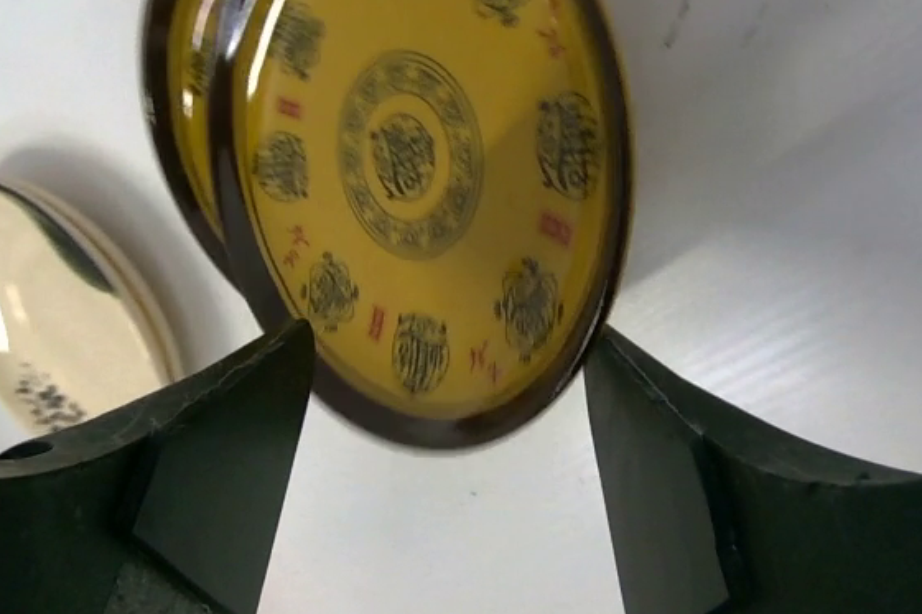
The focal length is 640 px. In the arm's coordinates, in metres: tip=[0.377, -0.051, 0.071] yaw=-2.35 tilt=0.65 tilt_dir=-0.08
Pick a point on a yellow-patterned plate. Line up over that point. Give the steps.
Yellow-patterned plate: at (420, 132)
Spot straight below the gripper: (452, 334)
Error right in the picture ~ -0.014 m
Error up in the picture ~ 0.045 m
Picture right, in the arm's axes = (cos(yaw), sin(yaw)) = (cos(-2.35), sin(-2.35)) = (-0.703, -0.711)
Picture up, in the arm's axes = (-sin(yaw), cos(yaw)) = (0.711, -0.703)
Move = error right * picture right + error up * picture up = -0.014 * (-0.703, -0.711) + 0.045 * (0.711, -0.703) = (0.042, -0.022) m
Goal = tip + move = (0.377, -0.051) + (0.042, -0.022) = (0.419, -0.073) m
Length of the move = sqrt(0.042**2 + (-0.022)**2) = 0.047 m
Lined up already (within 0.02 m)? 0.047 >= 0.02, so no
